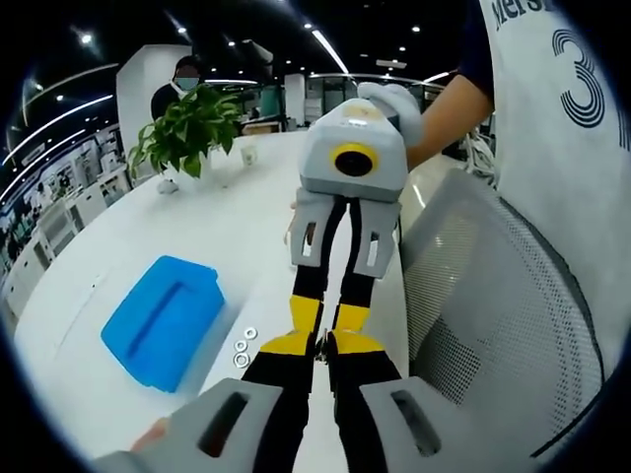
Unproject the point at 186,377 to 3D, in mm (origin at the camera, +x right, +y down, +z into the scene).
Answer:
(-149, 159, 158)

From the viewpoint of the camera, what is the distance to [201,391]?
0.485 ft

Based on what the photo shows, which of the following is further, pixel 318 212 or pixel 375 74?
pixel 375 74

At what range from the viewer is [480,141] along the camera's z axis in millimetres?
1407

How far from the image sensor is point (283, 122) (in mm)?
1643

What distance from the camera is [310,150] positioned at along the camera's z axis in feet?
0.387

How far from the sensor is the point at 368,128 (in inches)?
4.02

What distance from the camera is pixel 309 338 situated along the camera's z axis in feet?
0.336

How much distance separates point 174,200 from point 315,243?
0.627 meters

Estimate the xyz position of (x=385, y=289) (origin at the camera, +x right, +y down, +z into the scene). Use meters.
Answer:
(0.091, 0.071, 0.266)

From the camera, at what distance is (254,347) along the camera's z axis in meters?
0.202

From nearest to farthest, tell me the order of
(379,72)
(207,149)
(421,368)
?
(421,368), (207,149), (379,72)

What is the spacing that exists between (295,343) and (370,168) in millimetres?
106

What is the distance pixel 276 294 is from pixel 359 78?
6610 millimetres

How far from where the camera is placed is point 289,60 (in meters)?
3.987

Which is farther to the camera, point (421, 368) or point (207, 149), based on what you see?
point (207, 149)

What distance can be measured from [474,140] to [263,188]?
2.029m
